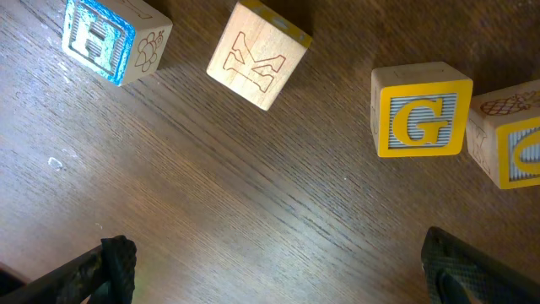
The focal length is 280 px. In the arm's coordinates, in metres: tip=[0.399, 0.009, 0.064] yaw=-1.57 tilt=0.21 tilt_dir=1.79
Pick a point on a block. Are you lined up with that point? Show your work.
Block: at (263, 45)
Spot straight below the gripper: (294, 153)
Error right in the picture ~ -0.011 m
Error up in the picture ~ 0.061 m
Picture right, in the arm's axes = (cos(yaw), sin(yaw)) = (cos(-1.57), sin(-1.57)) = (0.001, -1.000)
Picture up, in the arm's axes = (-sin(yaw), cos(yaw)) = (1.000, 0.001)
Move = error right * picture right + error up * picture up = -0.011 * (0.001, -1.000) + 0.061 * (1.000, 0.001) = (0.061, 0.011) m
New position = tip + move = (0.399, 0.009) + (0.061, 0.011) = (0.460, 0.020) m
Distance to move = sqrt(0.061**2 + 0.011**2) = 0.062 m
Lined up (within 0.02 m)? 0.062 >= 0.02, so no
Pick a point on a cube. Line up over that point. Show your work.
Cube: at (420, 92)
Spot straight below the gripper: (294, 153)
Error right in the picture ~ 0.048 m
Error up in the picture ~ 0.047 m
Picture right, in the arm's axes = (cos(yaw), sin(yaw)) = (cos(-1.57), sin(-1.57)) = (0.001, -1.000)
Picture up, in the arm's axes = (-sin(yaw), cos(yaw)) = (1.000, 0.001)
Move = error right * picture right + error up * picture up = 0.048 * (0.001, -1.000) + 0.047 * (1.000, 0.001) = (0.047, -0.048) m
New position = tip + move = (0.399, 0.009) + (0.047, -0.048) = (0.446, -0.039) m
Distance to move = sqrt(0.047**2 + (-0.048)**2) = 0.067 m
Lined up already (within 0.02 m)? 0.067 >= 0.02, so no
